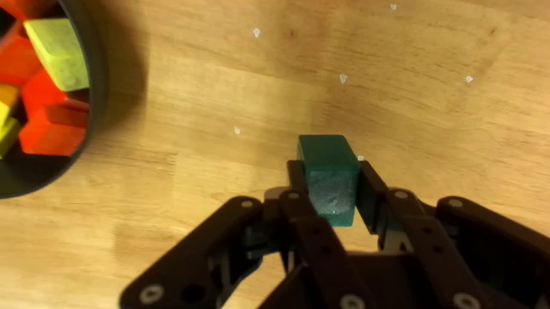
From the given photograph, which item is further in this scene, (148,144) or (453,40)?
(148,144)

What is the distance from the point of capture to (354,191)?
15.9 cm

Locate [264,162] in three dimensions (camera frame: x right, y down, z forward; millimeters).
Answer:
(-10, 5, 268)

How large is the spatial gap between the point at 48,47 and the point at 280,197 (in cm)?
17.1

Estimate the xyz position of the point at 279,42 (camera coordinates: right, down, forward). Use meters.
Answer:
(0.002, -0.083, 0.230)

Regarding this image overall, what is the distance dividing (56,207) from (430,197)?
33.8cm

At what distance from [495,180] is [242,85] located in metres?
0.230

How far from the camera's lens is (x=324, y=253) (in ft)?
0.285

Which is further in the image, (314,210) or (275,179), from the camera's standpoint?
(275,179)

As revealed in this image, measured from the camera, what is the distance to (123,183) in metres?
0.277

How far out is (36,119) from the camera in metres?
0.206

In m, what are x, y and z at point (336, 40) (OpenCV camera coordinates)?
(0.044, -0.085, 0.229)

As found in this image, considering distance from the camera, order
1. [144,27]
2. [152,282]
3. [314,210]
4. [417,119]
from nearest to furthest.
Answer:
[152,282], [314,210], [144,27], [417,119]

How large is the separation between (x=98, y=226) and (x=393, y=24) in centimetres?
30.6

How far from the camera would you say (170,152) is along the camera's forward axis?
26.5 cm

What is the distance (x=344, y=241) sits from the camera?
298 mm

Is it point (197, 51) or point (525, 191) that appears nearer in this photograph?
point (197, 51)

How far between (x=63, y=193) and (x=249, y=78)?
0.197 metres

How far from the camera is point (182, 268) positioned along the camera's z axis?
0.087 meters

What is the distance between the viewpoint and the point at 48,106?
208 millimetres

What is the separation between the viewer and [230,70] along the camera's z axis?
23.8 centimetres

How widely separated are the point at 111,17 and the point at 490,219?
254mm

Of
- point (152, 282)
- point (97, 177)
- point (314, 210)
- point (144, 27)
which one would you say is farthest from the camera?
point (97, 177)
